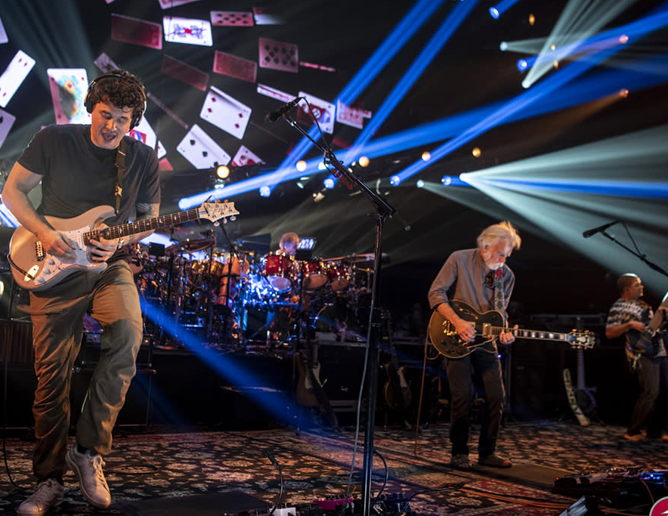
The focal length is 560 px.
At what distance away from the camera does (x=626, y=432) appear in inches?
281

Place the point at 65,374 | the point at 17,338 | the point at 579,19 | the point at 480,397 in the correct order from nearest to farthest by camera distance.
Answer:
1. the point at 65,374
2. the point at 17,338
3. the point at 480,397
4. the point at 579,19

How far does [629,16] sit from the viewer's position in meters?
9.44

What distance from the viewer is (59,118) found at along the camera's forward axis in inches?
340

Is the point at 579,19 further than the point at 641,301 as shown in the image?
Yes

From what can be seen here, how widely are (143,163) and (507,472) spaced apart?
3500mm

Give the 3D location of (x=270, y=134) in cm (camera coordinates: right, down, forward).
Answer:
(-124, -239, 1096)

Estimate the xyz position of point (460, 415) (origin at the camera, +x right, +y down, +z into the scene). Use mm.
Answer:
(1034, 1285, 4556)

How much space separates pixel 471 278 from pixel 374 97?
7800 millimetres

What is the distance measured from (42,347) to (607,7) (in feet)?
33.3

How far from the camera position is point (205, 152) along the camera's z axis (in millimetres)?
10225

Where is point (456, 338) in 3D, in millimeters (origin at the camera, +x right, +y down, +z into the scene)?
(987, 650, 4494)

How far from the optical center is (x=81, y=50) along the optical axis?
873 cm

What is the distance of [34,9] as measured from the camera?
26.9 feet

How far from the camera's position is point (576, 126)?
34.7ft

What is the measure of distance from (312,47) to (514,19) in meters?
3.83

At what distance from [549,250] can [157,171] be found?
32.2 feet

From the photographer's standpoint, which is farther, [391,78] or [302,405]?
[391,78]

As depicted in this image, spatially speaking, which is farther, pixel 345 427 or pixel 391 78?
pixel 391 78

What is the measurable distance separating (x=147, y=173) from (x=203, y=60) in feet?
25.0

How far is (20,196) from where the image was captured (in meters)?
2.69

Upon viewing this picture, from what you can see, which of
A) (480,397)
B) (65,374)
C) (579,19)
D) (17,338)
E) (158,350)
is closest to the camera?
(65,374)

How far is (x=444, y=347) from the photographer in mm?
4552
